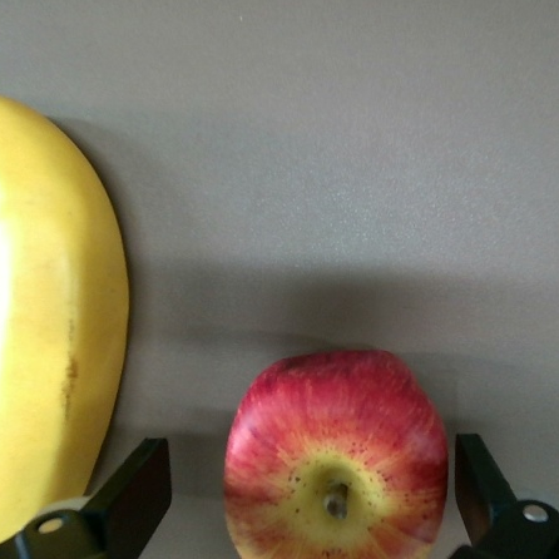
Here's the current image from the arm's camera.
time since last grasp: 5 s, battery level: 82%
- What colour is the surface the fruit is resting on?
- Grey
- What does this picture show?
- An apple sits between two black gripper fingers, with part of a banana at the left edge.
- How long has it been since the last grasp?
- 5 s
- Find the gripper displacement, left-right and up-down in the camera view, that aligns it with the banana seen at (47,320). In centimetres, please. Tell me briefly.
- It needs 8.4 centimeters to the left and 4.5 centimeters up.
